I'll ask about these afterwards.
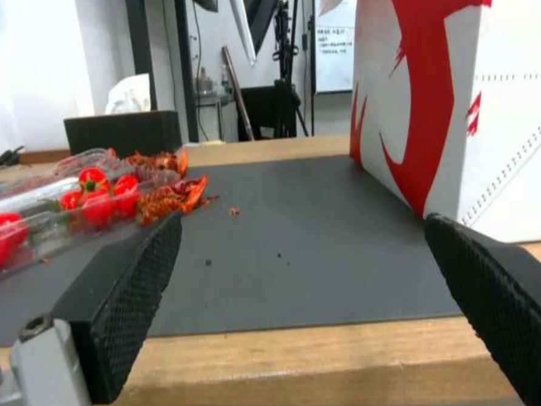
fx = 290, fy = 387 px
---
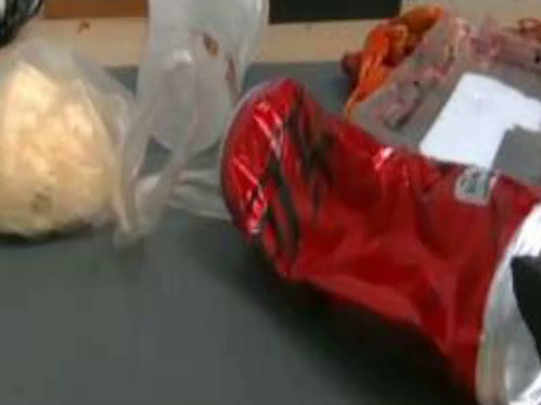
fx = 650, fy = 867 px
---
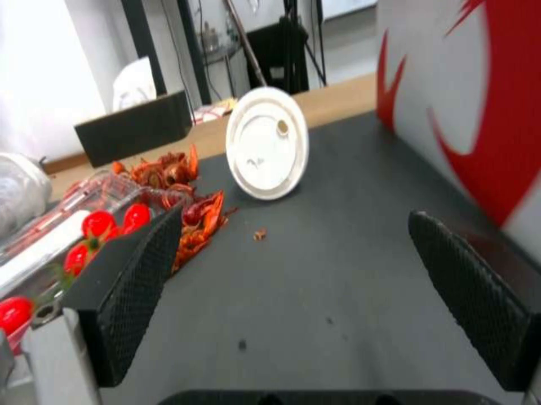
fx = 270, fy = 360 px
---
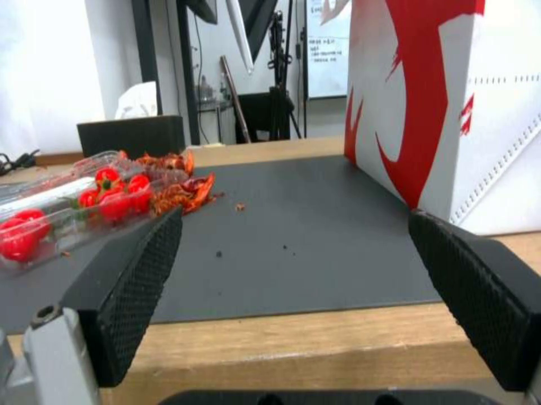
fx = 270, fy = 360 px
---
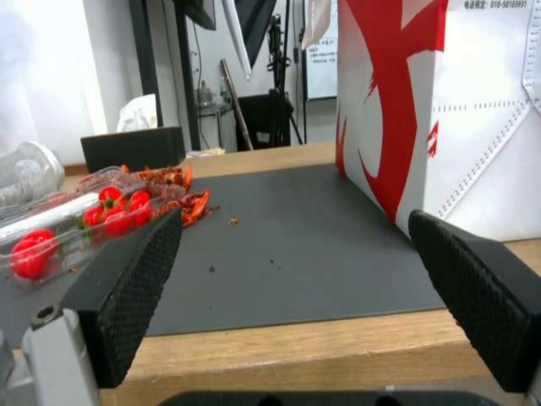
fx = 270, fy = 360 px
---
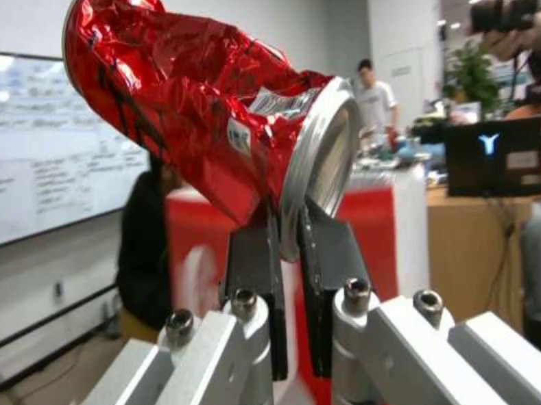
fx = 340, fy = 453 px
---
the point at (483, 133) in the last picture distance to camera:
1459 mm.
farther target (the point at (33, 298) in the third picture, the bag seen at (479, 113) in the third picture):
The point at (33, 298) in the third picture.
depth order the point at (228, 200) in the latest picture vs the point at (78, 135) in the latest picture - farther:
The point at (78, 135) in the latest picture.
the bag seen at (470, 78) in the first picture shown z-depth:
202 mm.
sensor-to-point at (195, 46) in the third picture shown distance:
1245 mm.
